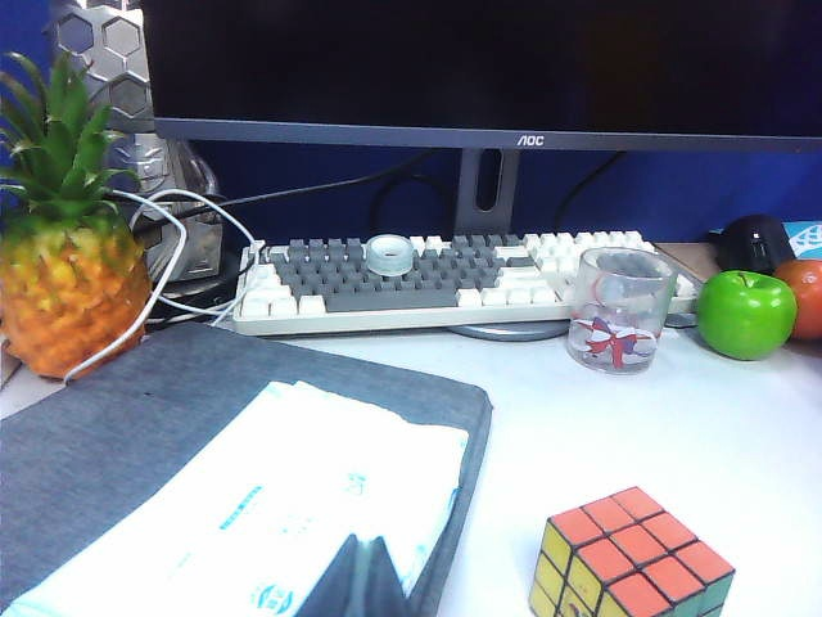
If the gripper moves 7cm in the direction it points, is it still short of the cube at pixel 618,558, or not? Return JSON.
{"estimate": true}
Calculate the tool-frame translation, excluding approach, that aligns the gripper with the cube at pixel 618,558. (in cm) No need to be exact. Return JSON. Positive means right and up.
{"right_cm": 9, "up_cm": -13}
